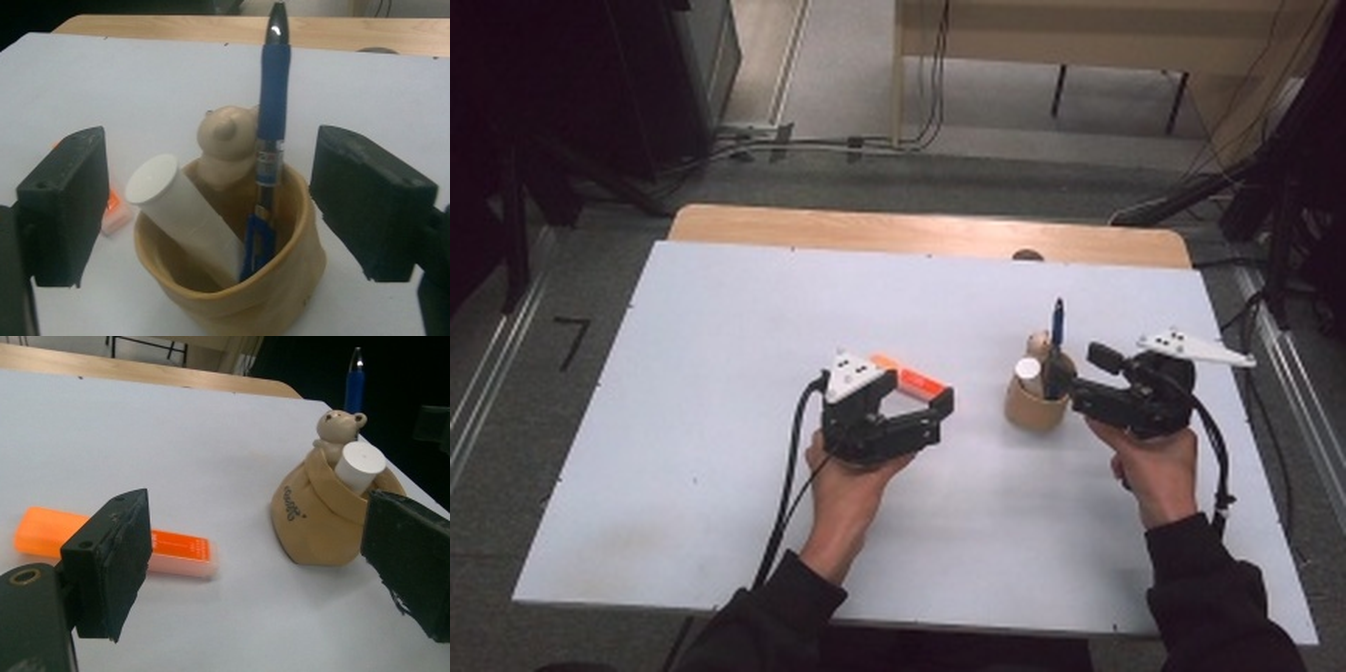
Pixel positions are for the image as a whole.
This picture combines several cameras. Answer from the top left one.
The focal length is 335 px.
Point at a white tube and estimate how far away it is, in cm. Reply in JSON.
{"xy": [188, 210], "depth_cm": 13.9}
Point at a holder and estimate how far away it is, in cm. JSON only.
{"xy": [258, 309], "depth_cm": 13.2}
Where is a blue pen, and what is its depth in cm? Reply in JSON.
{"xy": [269, 152], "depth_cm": 14.1}
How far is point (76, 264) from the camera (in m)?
0.077
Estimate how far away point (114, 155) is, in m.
0.305
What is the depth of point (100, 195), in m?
0.095
